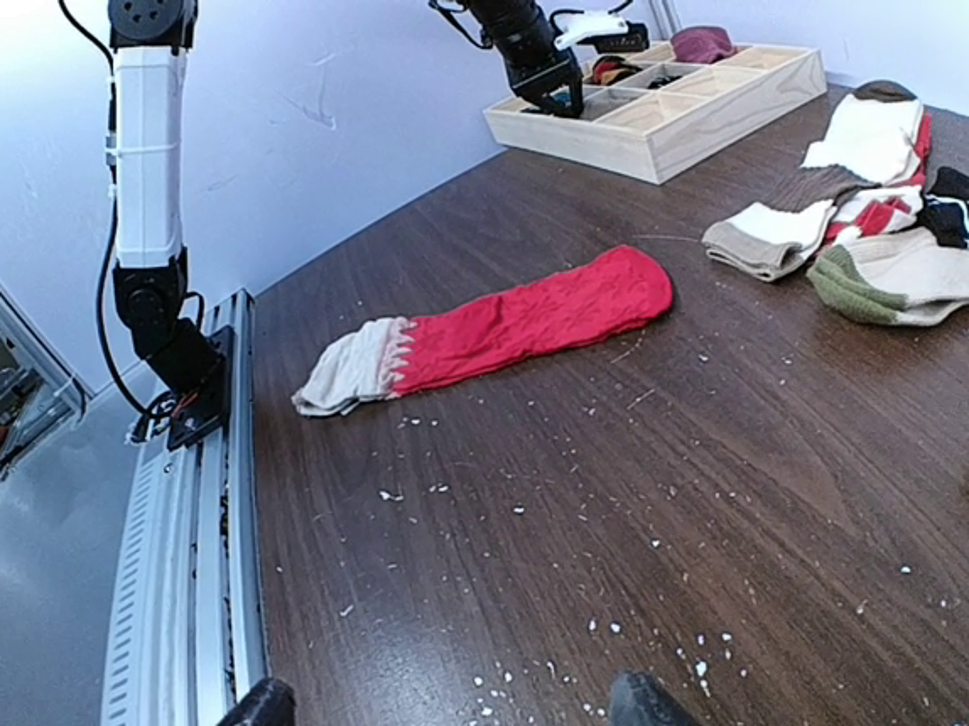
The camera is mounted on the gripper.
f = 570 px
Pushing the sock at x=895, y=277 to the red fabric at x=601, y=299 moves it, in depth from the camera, farther
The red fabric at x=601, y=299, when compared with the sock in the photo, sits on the left.
